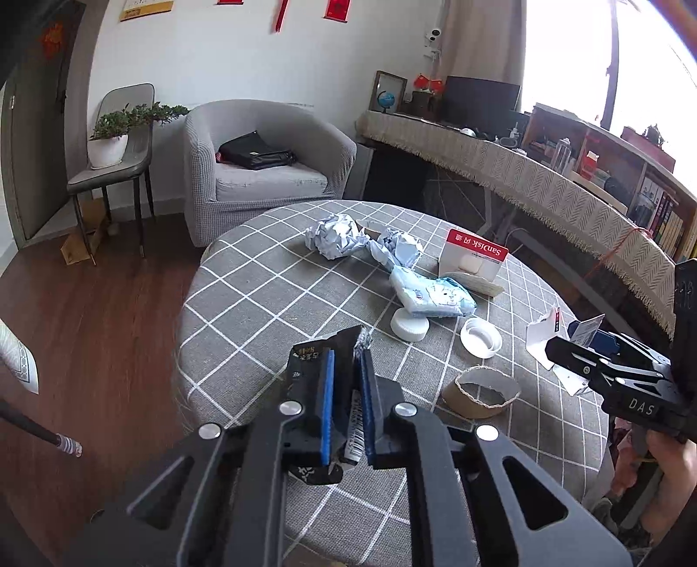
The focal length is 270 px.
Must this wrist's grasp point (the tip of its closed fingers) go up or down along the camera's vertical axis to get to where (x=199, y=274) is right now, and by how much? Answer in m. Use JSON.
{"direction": "up", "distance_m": 0.048}

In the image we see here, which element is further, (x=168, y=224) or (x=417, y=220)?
(x=168, y=224)

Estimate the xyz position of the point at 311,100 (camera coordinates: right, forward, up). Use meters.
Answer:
(-0.207, 1.306, 1.131)

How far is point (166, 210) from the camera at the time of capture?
1302 millimetres

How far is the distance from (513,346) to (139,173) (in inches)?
51.34

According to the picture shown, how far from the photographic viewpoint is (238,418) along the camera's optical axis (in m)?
0.129

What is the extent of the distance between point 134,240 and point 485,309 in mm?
1530

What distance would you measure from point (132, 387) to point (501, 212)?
1609 millimetres

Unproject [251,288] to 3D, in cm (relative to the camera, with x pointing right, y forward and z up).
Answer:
(-7.9, 21.5, 0.0)

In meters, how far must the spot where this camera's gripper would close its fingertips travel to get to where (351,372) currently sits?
0.020

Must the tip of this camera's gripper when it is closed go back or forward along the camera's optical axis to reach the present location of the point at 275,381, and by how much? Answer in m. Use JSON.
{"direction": "forward", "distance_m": 0.024}

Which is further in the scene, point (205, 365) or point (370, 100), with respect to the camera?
point (370, 100)

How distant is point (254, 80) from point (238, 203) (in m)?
0.853

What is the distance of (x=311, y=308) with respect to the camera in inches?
8.41

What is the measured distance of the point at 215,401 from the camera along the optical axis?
13.3 centimetres

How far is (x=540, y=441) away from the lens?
140 mm

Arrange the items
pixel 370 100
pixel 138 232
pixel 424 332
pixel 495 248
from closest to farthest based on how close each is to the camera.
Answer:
pixel 424 332, pixel 495 248, pixel 138 232, pixel 370 100

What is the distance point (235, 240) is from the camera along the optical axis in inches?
10.23

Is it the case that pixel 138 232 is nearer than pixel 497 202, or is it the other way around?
pixel 138 232

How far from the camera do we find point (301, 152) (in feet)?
3.887

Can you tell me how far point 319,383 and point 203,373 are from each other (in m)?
0.099

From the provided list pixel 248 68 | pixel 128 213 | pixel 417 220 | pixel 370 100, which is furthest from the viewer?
pixel 370 100

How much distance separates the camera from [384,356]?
189 mm

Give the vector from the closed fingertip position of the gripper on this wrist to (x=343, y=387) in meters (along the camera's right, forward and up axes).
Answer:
(-0.001, -0.025, -0.006)

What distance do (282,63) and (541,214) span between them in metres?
1.485

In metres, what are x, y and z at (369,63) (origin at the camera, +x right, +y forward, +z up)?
(0.146, 1.249, 1.433)

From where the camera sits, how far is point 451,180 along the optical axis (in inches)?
60.04
